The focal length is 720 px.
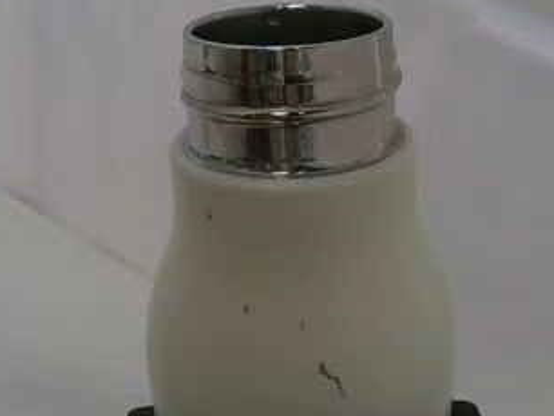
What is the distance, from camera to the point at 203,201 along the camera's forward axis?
0.412 feet

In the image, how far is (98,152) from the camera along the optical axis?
56.8cm

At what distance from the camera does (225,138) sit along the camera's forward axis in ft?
0.399

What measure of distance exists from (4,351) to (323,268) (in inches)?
14.50

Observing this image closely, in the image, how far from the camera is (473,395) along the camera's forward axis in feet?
1.629

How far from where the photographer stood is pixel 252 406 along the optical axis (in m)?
0.133

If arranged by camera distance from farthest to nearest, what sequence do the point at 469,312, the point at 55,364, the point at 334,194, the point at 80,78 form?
1. the point at 80,78
2. the point at 469,312
3. the point at 55,364
4. the point at 334,194

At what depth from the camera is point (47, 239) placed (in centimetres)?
58.1

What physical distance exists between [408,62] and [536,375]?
0.740 feet

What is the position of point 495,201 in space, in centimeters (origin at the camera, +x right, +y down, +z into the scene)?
(14.1, -0.4, 46.2)

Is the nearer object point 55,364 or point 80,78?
point 55,364

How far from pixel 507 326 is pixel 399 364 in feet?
1.213

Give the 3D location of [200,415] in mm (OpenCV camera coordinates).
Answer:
(-15, 40, 140)

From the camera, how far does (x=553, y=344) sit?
0.468m

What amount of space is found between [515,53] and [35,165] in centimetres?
38.7

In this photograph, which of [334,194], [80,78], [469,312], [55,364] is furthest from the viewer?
[80,78]

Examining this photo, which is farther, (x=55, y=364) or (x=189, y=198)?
(x=55, y=364)

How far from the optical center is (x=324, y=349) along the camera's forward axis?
5.08 inches

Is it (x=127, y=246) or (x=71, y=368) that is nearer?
(x=71, y=368)

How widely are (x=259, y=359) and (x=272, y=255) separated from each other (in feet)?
0.066

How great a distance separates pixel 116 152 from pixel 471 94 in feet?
0.899

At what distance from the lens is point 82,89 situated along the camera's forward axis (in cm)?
55.9

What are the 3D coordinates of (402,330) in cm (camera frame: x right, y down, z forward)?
(2.4, 2.3, 13.4)
